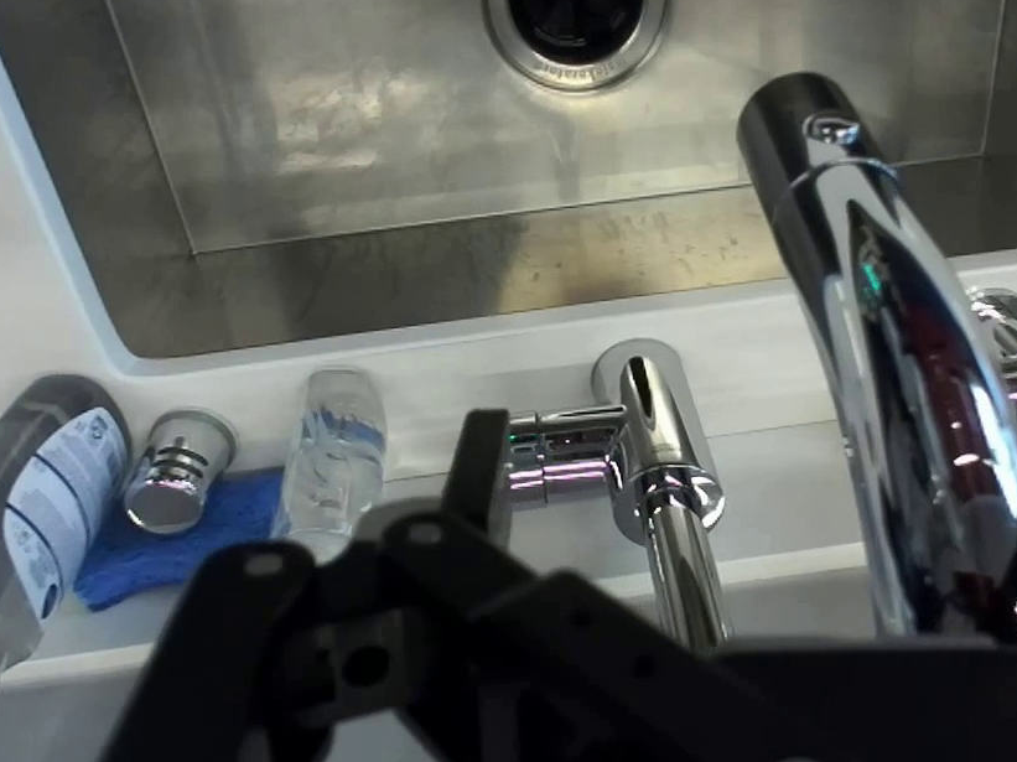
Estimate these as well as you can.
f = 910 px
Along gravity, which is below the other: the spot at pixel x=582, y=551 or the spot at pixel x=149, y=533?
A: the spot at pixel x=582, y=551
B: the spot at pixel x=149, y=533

B

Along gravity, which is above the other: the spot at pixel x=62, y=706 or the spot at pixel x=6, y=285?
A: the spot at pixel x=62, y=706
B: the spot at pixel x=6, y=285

A

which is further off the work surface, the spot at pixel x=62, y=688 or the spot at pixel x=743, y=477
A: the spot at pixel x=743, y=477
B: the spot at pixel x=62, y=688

B

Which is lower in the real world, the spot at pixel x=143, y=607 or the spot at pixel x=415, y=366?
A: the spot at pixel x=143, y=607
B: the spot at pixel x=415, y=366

B

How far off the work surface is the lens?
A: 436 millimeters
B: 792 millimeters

A

